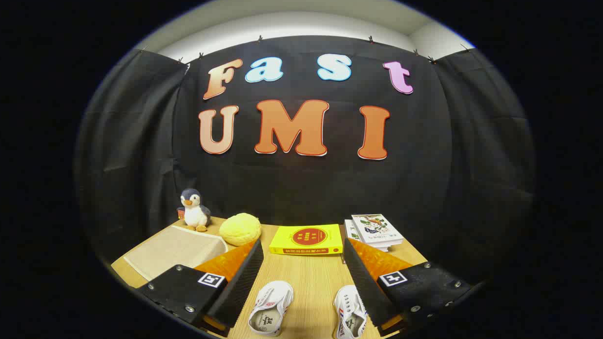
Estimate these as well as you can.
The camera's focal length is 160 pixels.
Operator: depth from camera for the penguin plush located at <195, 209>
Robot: Roughly 595 millimetres.
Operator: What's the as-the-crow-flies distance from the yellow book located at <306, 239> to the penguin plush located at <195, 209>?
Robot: Roughly 519 millimetres.
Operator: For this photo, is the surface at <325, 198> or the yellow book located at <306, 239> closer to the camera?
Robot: The yellow book located at <306, 239>.
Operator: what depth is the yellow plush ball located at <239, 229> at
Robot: Roughly 506 millimetres.
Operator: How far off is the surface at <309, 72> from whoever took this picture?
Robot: Roughly 688 millimetres.
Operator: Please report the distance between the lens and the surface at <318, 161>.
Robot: Roughly 751 millimetres.
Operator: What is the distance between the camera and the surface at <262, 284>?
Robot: Roughly 327 millimetres.
